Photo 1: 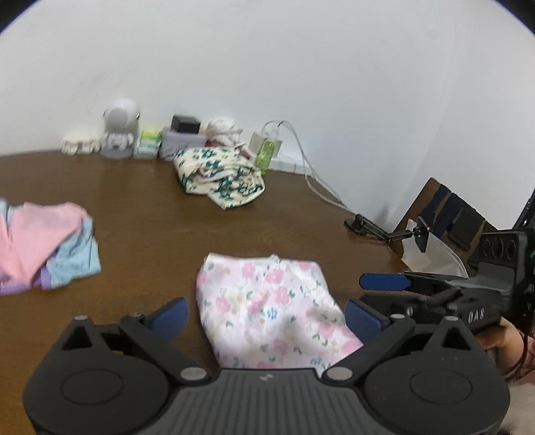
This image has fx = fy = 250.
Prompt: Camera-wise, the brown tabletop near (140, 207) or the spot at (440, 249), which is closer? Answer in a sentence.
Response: Of the spot at (440, 249) and the brown tabletop near (140, 207), the one nearer the lens is the brown tabletop near (140, 207).

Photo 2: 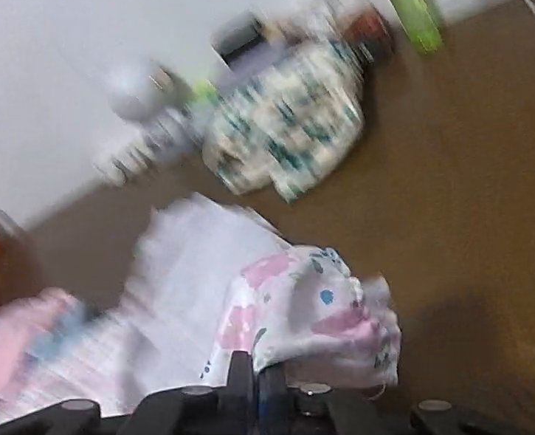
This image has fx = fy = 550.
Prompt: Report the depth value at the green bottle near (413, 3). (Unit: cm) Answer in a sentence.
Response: The range from the camera to the green bottle near (413, 3) is 52.8 cm.

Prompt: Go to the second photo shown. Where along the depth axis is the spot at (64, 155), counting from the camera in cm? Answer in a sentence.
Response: The photo places the spot at (64, 155) at a depth of 84.1 cm.

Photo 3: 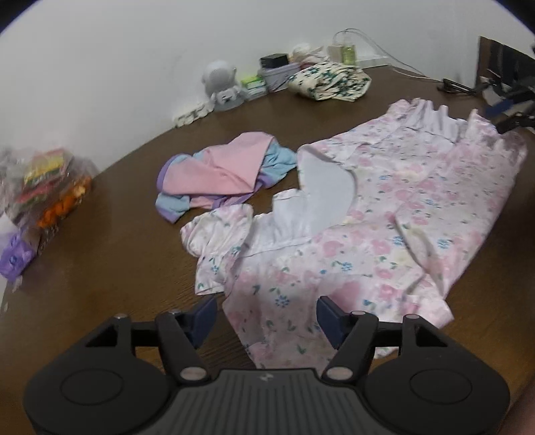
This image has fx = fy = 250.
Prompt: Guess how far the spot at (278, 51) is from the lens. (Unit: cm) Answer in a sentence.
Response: Along the camera's viewing axis, the spot at (278, 51) is 55.1 cm out.

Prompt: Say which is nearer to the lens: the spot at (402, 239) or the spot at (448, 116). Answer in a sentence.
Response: Comparing the spot at (402, 239) and the spot at (448, 116), the smaller distance from the camera belongs to the spot at (402, 239).

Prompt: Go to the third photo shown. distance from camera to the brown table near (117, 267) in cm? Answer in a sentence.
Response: Looking through the camera, the brown table near (117, 267) is about 30.3 cm away.

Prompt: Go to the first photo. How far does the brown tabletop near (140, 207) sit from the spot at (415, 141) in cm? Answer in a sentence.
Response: The 3D distance between the spot at (415, 141) and the brown tabletop near (140, 207) comes to 115.1 cm.

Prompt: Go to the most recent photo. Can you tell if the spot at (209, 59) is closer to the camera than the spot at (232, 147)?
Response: no

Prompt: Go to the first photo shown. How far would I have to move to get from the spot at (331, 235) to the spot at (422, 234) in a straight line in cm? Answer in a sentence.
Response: Between the spot at (331, 235) and the spot at (422, 234), the distance is 27.8 cm.

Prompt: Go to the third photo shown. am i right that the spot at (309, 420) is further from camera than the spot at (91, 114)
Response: no

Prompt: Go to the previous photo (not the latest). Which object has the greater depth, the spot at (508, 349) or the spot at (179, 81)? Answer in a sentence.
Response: Checking the spot at (508, 349) against the spot at (179, 81), the farther from the camera turns out to be the spot at (179, 81).

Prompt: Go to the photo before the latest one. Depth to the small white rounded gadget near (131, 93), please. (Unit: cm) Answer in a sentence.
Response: In camera coordinates, the small white rounded gadget near (131, 93) has a depth of 67.7 cm.

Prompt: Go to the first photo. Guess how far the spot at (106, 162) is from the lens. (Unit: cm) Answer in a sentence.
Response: Along the camera's viewing axis, the spot at (106, 162) is 42.9 cm out.

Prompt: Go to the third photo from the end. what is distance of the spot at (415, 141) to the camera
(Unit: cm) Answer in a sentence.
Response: The spot at (415, 141) has a depth from the camera of 94.8 cm.

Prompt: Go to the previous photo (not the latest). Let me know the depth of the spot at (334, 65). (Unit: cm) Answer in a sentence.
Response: From the lens, the spot at (334, 65) is about 49.1 cm away.

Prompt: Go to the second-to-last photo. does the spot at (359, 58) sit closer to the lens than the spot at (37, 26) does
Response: yes

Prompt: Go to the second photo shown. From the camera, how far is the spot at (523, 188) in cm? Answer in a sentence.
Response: The depth of the spot at (523, 188) is 32.1 cm.

